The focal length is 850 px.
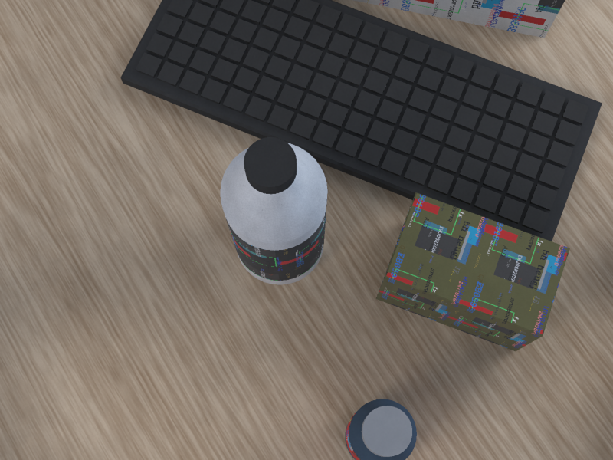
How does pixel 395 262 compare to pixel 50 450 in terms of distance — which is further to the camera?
pixel 50 450

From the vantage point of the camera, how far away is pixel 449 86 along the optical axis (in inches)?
26.15

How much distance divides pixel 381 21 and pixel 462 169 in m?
0.140

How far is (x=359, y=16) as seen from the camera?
26.94 inches

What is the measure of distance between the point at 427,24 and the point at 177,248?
0.901 ft

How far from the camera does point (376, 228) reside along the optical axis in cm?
65.1

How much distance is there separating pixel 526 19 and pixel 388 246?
214 mm

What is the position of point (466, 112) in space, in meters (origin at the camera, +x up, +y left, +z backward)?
(0.091, -0.124, -0.658)

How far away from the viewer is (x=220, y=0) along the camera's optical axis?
688 millimetres

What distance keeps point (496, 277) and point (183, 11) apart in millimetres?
330

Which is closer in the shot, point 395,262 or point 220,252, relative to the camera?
point 395,262

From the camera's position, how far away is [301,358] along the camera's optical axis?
62.4 centimetres

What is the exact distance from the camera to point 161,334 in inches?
24.75

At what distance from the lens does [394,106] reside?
2.164ft

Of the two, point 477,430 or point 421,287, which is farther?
point 477,430

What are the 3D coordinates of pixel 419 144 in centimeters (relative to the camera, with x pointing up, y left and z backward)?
(6.6, -8.7, -65.1)

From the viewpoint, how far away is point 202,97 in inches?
26.19
